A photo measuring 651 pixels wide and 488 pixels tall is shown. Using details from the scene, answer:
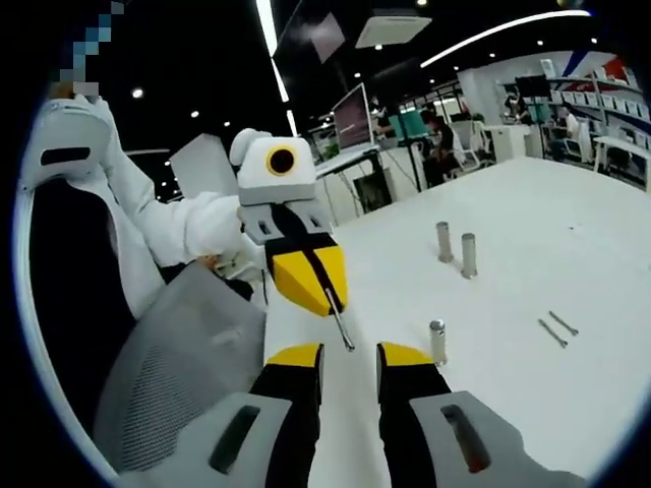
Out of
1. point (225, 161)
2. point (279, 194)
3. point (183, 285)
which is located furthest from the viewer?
point (225, 161)

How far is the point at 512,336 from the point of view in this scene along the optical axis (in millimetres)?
163

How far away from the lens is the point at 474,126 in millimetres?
2454

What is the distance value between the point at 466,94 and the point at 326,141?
397.6 cm

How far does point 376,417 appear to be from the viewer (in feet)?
0.513

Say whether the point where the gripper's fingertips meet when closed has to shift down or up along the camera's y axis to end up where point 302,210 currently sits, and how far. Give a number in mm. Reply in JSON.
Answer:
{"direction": "up", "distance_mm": 97}

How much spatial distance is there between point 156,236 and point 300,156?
295 millimetres

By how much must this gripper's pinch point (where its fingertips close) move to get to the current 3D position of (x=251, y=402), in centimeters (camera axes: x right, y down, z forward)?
(-3.3, -1.0, -7.1)

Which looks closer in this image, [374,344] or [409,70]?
[374,344]

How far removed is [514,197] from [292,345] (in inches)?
23.49

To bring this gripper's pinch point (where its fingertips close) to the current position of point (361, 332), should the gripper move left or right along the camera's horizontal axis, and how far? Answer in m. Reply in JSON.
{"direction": "right", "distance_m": 0.025}

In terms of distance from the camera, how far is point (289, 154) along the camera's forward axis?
0.575ft

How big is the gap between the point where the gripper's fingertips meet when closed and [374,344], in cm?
13.3

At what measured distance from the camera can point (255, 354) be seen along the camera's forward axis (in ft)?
0.972

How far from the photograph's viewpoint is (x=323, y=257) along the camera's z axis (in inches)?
5.66

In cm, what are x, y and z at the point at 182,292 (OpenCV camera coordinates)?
(-23.7, 6.7, 25.8)

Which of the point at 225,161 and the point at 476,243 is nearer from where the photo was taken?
the point at 476,243

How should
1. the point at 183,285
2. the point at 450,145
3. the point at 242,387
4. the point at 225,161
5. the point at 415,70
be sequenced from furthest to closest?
the point at 225,161
the point at 450,145
the point at 415,70
the point at 183,285
the point at 242,387

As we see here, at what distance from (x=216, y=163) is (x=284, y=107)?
78.21 inches

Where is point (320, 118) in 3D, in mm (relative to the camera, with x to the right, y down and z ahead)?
(-453, -3235, 4656)

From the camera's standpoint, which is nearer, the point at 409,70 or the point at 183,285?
the point at 183,285

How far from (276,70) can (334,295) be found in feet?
13.624

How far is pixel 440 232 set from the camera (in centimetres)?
30.4

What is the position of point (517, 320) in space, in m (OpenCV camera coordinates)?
(0.205, 0.083, 0.174)

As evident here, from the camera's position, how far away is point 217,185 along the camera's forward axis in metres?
3.876

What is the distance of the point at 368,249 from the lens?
453 mm

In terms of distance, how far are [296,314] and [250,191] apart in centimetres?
23.3
